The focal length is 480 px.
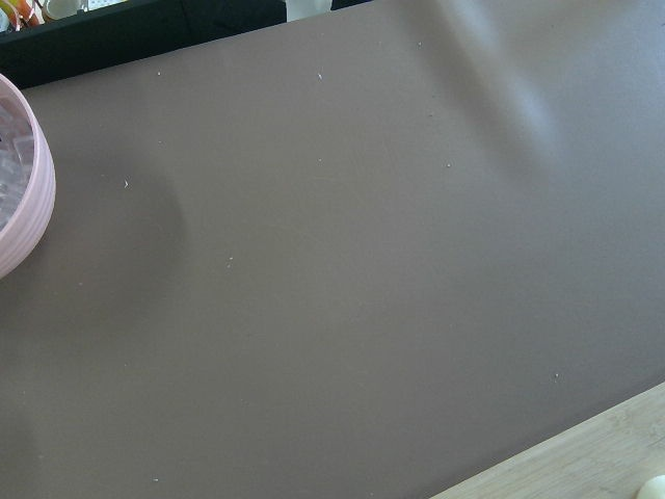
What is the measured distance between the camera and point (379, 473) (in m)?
0.380

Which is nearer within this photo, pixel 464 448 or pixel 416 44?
pixel 464 448

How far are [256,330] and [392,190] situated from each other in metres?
0.180

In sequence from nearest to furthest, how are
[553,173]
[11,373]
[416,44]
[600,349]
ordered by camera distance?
[11,373] < [600,349] < [553,173] < [416,44]

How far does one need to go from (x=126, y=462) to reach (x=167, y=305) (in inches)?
4.91

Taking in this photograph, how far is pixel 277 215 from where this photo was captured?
1.451ft

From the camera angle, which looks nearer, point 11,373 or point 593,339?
point 11,373

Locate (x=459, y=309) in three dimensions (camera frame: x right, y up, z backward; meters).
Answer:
(0.111, -0.050, -0.425)

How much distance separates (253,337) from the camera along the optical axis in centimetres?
40.7

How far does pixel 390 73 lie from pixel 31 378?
0.430 metres

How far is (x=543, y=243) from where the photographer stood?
0.449m

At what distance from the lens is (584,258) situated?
0.447 metres

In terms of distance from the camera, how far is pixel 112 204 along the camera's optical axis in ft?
1.434

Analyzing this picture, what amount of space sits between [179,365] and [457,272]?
0.253 m

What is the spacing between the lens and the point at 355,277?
429 mm

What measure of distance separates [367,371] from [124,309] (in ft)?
0.694

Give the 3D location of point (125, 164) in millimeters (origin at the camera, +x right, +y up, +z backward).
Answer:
(-193, 82, -450)

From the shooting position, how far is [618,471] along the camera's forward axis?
0.375 m

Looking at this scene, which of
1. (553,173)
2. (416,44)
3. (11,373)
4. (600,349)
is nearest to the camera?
(11,373)

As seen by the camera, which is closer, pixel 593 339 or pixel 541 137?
pixel 593 339

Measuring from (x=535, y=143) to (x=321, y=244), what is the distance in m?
0.239

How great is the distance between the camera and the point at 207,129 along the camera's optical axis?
0.466 metres

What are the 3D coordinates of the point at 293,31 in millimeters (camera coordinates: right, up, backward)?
(-41, 232, -508)
